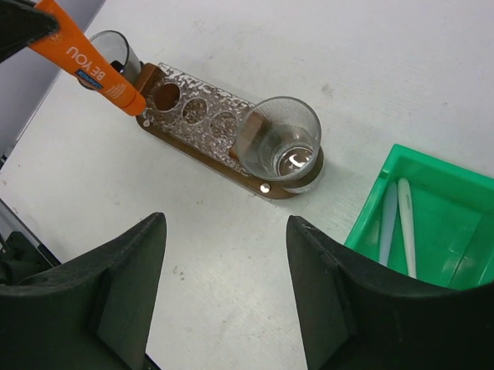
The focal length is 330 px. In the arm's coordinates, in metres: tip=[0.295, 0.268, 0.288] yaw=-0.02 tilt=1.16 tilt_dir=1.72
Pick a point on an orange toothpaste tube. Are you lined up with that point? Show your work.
Orange toothpaste tube: pixel (66, 48)
Where the gripper would land if lowered vertically: (310, 253)
Error right in the image ≈ -0.175 m
Error up in the image ≈ 0.172 m
Image right, in the arm's axes = (cos(yaw), sin(yaw)) = (cos(-0.02), sin(-0.02)) = (1.000, -0.020)
Image up, in the arm's axes = (-sin(yaw), cos(yaw)) = (0.020, 1.000)
Move = error right * image right + error up * image up = -0.175 * (1.000, -0.020) + 0.172 * (0.020, 1.000) = (-0.172, 0.175) m
Goal = tip + move = (0.295, 0.268) + (-0.172, 0.175) = (0.123, 0.443) m
Distance to move = sqrt((-0.172)^2 + 0.175^2) = 0.245 m
Lined up (within 0.02 m)? 0.245 >= 0.02, so no
